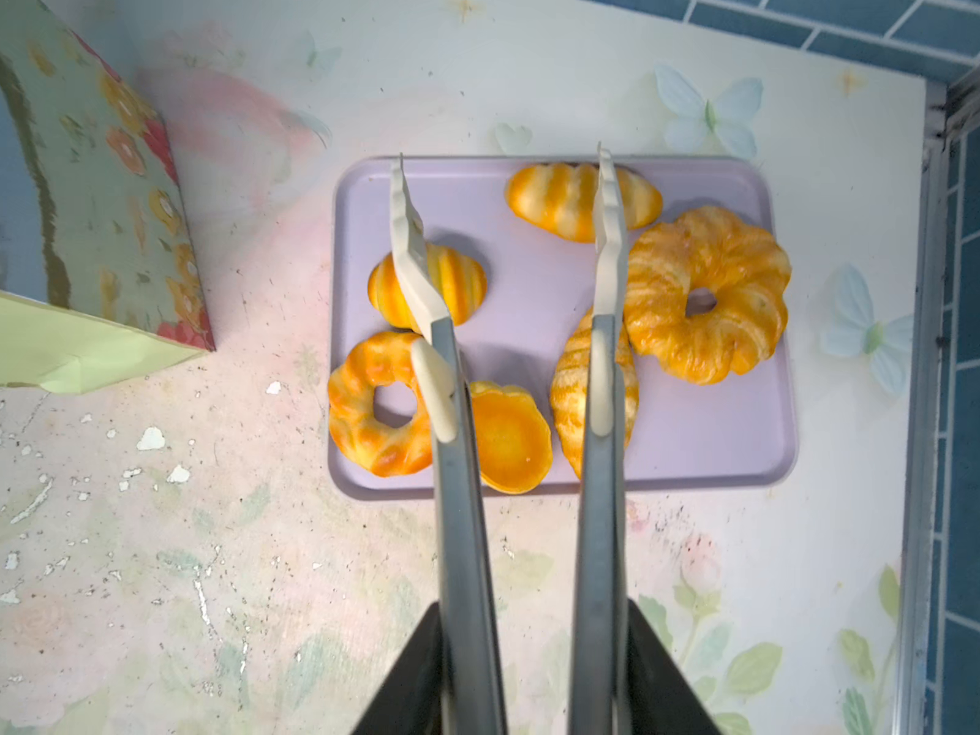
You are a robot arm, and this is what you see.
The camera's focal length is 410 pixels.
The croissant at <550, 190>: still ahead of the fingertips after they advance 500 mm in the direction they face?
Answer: No
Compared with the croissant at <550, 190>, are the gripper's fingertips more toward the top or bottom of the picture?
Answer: Bottom
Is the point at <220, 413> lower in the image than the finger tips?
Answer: No
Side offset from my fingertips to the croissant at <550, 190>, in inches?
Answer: 1.0 in right
